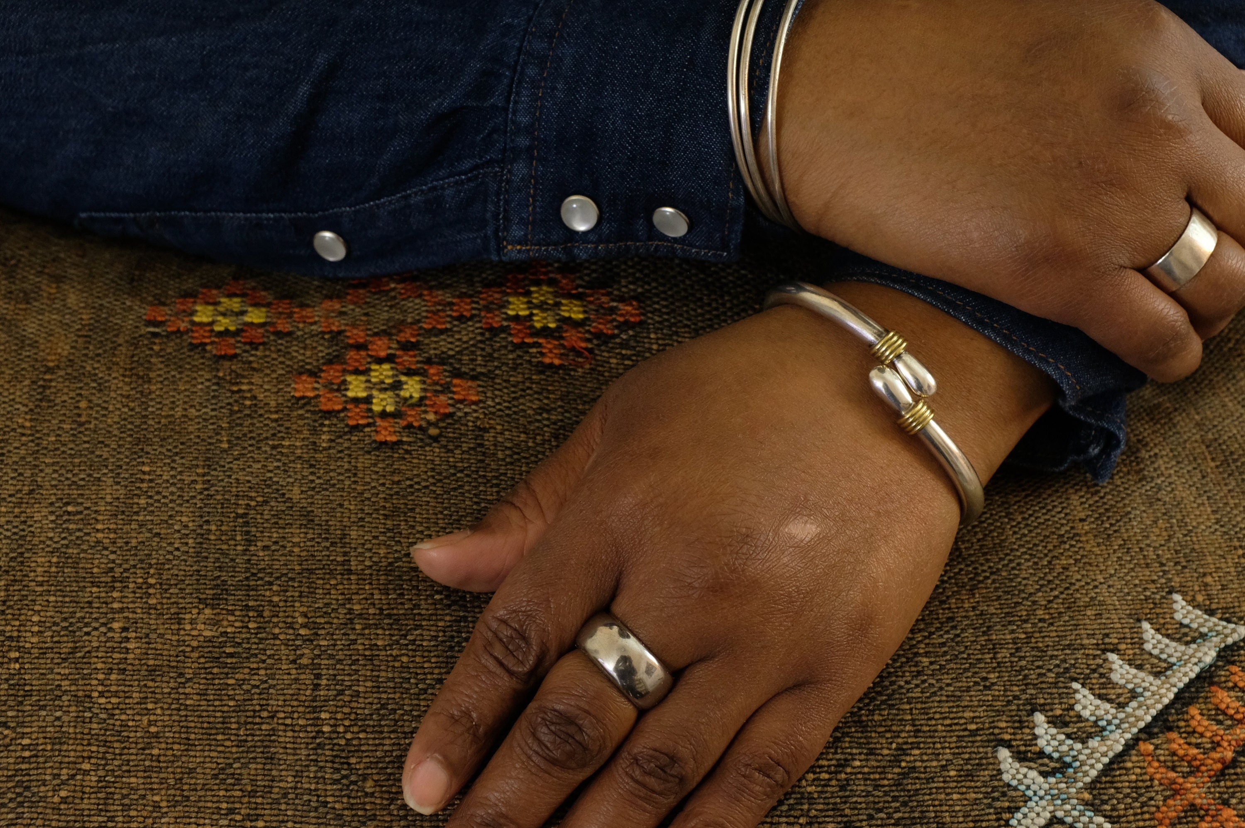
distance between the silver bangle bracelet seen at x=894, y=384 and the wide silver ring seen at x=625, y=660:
78 millimeters.
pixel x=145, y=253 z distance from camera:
345 millimeters.
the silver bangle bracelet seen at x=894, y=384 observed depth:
279 millimeters.
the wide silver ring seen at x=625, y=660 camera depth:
268 millimeters.
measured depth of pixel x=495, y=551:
287 millimeters.
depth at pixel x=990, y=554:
304 millimeters.
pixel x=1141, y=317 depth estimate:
289 millimeters.
